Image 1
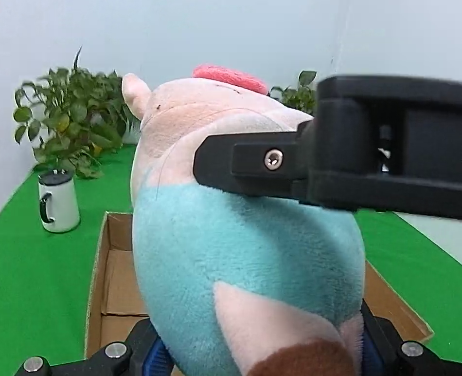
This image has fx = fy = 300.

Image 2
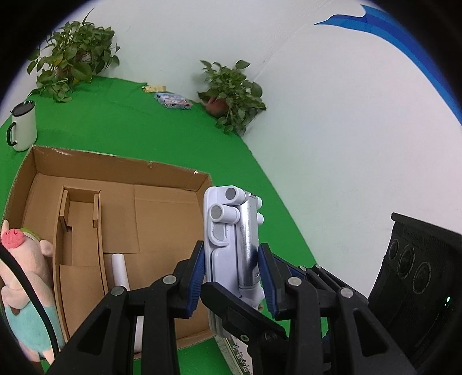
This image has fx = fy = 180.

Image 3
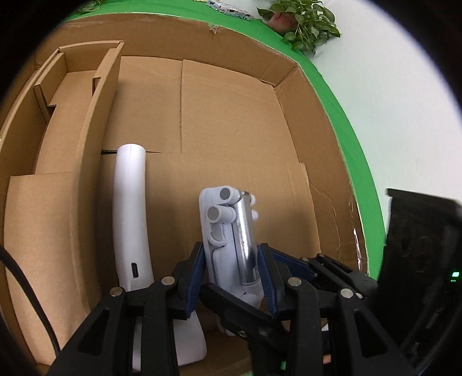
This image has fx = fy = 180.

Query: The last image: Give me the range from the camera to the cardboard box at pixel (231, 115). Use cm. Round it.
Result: 21 centimetres
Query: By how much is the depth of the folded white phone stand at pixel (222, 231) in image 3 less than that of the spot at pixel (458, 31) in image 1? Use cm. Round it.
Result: 55 centimetres
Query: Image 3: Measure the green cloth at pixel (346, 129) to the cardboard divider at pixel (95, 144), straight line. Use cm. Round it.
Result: 65 centimetres
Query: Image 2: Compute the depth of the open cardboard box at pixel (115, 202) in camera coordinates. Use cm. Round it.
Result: 32 centimetres
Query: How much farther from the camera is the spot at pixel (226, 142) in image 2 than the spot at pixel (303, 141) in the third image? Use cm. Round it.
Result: 65 centimetres
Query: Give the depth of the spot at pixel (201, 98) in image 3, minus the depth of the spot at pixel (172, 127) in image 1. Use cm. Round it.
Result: 7 centimetres
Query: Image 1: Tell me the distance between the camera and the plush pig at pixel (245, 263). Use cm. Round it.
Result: 8 centimetres
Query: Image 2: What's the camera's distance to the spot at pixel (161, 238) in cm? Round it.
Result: 34 centimetres
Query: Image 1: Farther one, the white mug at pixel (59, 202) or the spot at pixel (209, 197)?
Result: The white mug at pixel (59, 202)
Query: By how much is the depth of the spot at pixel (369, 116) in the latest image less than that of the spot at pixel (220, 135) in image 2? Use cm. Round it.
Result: 43 centimetres
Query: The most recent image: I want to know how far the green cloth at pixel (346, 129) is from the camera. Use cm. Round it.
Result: 48 centimetres
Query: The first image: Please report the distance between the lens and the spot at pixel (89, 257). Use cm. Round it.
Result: 53 centimetres
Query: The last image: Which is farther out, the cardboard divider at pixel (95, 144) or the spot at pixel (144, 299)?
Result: The cardboard divider at pixel (95, 144)
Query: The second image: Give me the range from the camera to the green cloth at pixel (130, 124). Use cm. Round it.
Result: 53 centimetres
